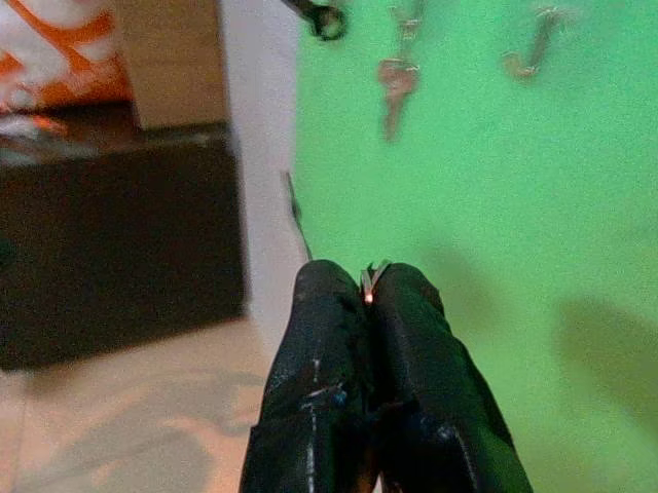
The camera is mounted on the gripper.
[request] Find the depth of the key @ column 370, row 280. Roughly is fine.
[reply] Roughly 95 millimetres.
[request] I'd like the distance from the camera to the point at column 539, row 336. Roughly is fine.
[reply] Roughly 180 millimetres.
[request] The point at column 568, row 112 and the point at column 279, row 353: which one is nearer to the camera?
[reply] The point at column 279, row 353.
